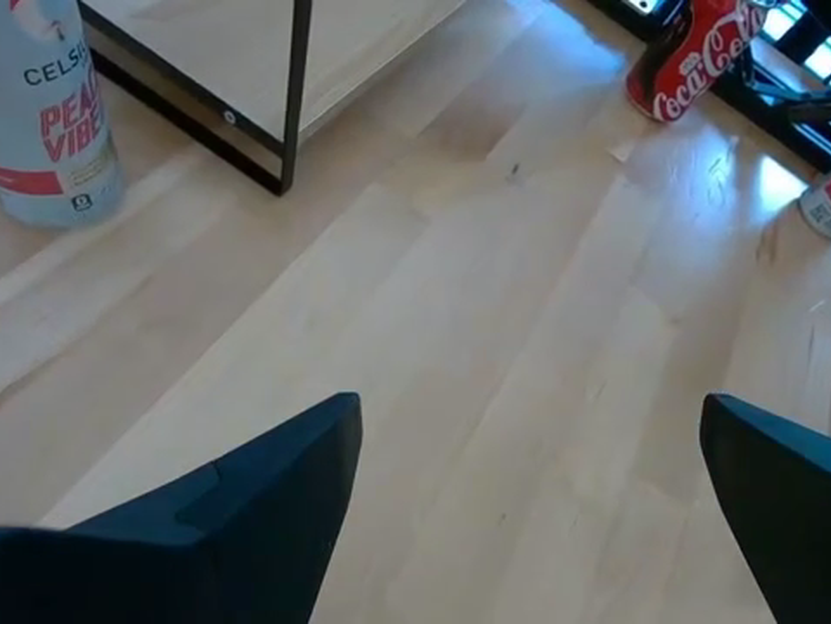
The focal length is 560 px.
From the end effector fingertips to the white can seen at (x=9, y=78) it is 9 in.
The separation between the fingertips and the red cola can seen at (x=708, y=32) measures 18 in.
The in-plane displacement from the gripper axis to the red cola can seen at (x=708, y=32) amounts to 7 in right and 5 in up.
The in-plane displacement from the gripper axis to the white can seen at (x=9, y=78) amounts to 7 in left and 3 in up.
